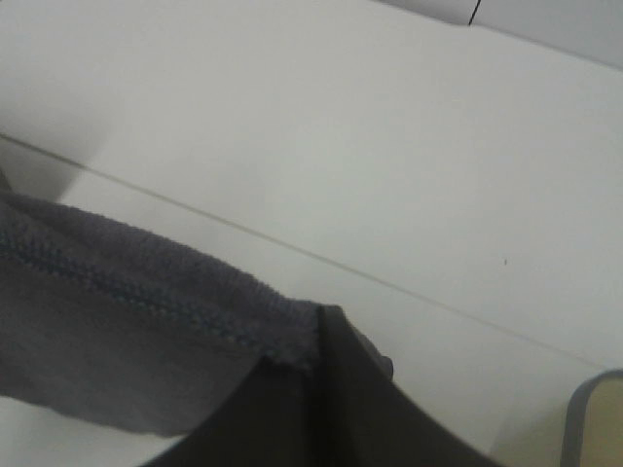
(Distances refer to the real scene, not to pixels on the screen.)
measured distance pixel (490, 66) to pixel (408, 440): 75 cm
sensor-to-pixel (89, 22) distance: 68 cm
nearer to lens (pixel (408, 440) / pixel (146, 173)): pixel (408, 440)
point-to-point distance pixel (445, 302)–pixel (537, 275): 12 cm
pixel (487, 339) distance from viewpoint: 51 cm
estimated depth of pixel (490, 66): 73 cm
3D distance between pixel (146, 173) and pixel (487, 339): 42 cm
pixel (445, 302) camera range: 52 cm
